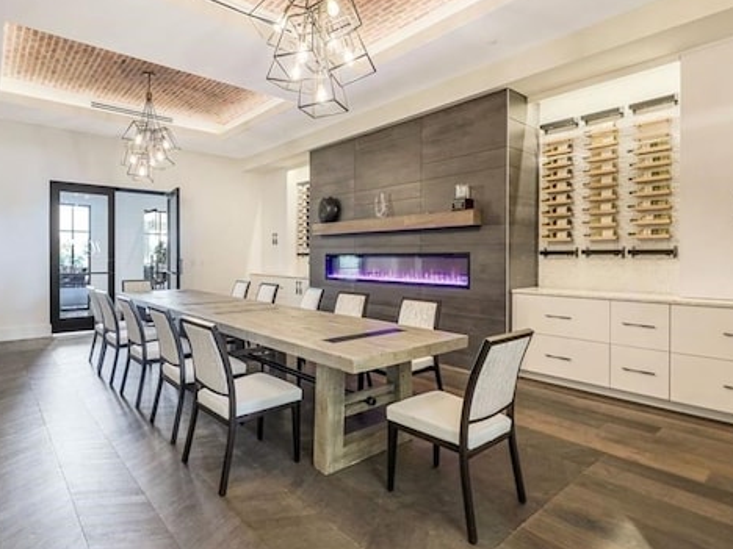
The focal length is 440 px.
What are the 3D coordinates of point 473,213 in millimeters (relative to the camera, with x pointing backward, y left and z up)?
(-4547, -1088, 626)

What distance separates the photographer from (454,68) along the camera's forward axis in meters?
4.44

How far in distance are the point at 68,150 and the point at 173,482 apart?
621cm

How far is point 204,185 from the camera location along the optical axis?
26.5 ft

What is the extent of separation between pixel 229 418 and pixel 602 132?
4.14 m

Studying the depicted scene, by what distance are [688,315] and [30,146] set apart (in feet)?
26.6

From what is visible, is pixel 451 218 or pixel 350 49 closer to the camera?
pixel 350 49

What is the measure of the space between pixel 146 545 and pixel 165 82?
528cm

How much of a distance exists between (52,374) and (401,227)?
158 inches

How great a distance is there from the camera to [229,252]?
27.8 ft

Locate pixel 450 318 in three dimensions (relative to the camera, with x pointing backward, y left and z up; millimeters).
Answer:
(-4931, -920, -484)

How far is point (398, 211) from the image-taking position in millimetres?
5510

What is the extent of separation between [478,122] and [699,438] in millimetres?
3296

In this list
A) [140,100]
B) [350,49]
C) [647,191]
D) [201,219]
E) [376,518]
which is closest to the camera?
[376,518]

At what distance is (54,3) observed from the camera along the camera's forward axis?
320 centimetres

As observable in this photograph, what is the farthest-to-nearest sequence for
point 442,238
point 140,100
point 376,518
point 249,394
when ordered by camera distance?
point 140,100, point 442,238, point 249,394, point 376,518

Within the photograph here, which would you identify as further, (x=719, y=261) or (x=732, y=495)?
(x=719, y=261)

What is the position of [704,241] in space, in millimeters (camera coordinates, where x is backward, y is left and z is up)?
(-3549, -2642, 260)

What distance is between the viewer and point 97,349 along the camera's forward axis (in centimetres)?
557

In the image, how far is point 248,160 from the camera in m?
8.29

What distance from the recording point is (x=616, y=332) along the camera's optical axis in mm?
3740

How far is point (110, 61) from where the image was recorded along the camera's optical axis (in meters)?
4.82
